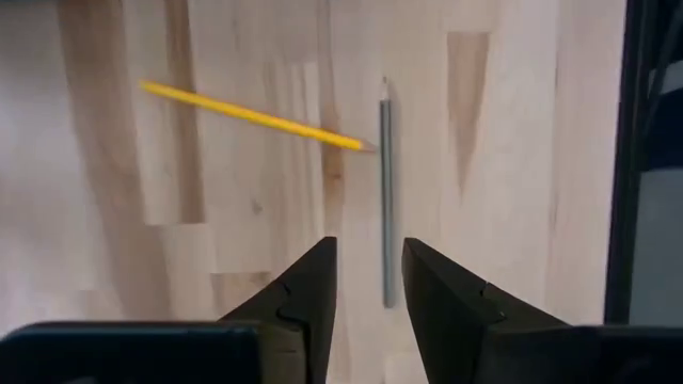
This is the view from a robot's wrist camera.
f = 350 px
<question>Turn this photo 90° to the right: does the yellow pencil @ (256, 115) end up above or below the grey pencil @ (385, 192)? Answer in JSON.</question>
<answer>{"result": "above"}</answer>
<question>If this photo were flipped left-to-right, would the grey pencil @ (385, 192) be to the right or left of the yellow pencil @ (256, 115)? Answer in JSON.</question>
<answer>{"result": "left"}</answer>
